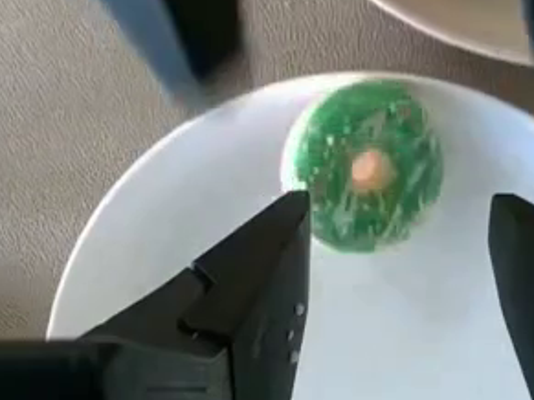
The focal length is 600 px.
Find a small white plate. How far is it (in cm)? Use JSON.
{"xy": [411, 380], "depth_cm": 19.1}
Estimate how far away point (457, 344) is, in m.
0.189
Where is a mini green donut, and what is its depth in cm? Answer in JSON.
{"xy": [362, 155], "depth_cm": 16.1}
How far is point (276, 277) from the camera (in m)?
0.075
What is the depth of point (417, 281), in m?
0.189
